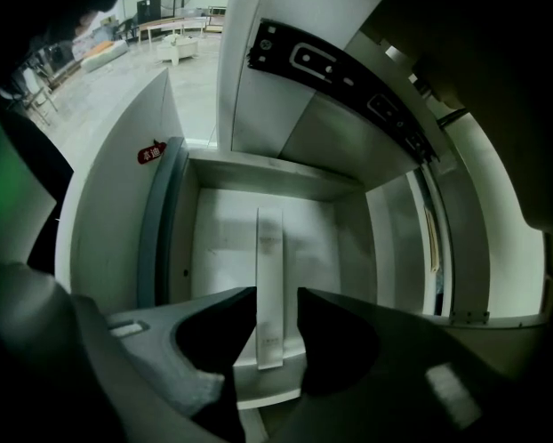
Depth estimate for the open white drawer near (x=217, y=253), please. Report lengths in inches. I'd say 5.7 in.
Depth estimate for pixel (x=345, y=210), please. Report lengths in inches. I'd say 7.8 in.
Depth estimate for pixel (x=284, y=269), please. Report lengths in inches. I'd say 6.8 in.
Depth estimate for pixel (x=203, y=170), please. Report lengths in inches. I'd say 4.9 in.
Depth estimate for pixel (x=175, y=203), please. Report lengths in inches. I'd say 3.5 in.
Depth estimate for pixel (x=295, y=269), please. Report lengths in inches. I'd say 7.0 in.
